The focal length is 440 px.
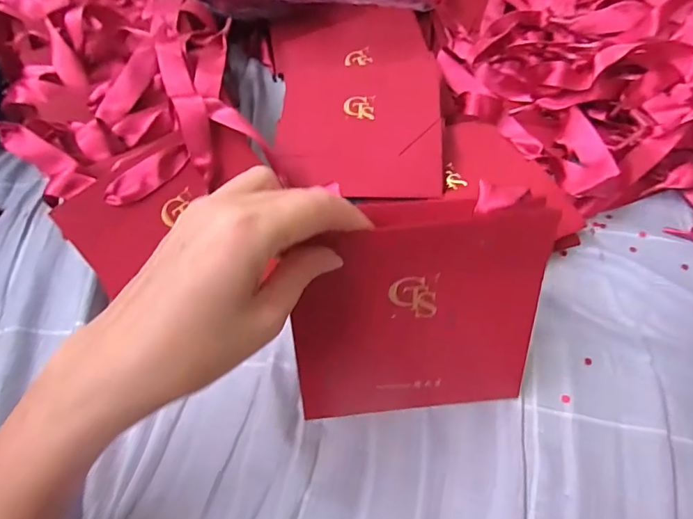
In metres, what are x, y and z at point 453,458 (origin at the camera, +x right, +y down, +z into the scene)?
(0.065, 0.123, 0.274)

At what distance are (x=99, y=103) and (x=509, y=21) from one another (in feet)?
1.320

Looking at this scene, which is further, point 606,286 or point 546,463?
point 606,286

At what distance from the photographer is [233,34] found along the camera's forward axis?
0.527m

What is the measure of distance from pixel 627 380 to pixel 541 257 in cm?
13.6

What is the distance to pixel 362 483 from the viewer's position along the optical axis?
0.873 ft

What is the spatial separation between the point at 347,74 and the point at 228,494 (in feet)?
1.235

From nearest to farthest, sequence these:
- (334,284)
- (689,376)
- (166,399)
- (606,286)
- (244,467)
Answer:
1. (166,399)
2. (334,284)
3. (244,467)
4. (689,376)
5. (606,286)

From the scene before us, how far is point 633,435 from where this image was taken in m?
0.281

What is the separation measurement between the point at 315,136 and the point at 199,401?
229 millimetres

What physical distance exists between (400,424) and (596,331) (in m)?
0.155

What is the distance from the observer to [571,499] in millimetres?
264

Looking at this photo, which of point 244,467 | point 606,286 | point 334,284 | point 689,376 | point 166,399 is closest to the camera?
point 166,399

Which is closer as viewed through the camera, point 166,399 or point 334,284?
point 166,399

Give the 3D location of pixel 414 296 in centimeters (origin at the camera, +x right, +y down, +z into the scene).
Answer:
(3.8, 2.1, 24.8)

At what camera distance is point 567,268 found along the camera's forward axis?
34.9 cm

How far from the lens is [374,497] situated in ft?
0.859

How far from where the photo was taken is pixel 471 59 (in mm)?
460

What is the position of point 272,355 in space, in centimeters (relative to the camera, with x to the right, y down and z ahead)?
(-5.2, 6.7, 30.4)

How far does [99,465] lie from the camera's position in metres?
0.271

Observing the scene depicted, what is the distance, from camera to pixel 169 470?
0.889 feet

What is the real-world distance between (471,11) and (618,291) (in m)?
0.327

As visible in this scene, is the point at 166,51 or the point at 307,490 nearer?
the point at 307,490
